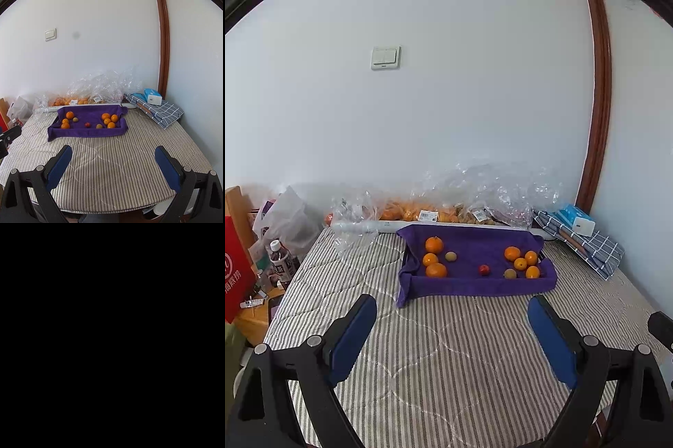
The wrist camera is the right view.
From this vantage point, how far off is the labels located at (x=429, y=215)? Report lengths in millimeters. 626 millimeters or so.
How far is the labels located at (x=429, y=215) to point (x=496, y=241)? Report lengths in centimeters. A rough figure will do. Best guess: 21 centimeters.
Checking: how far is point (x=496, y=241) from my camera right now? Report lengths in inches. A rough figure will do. About 22 inches.
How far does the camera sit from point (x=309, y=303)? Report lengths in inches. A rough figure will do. The depth is 13 inches.
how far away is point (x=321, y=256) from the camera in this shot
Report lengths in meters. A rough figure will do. The camera is 0.45 meters from point (x=321, y=256).
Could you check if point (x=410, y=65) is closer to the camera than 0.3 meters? No
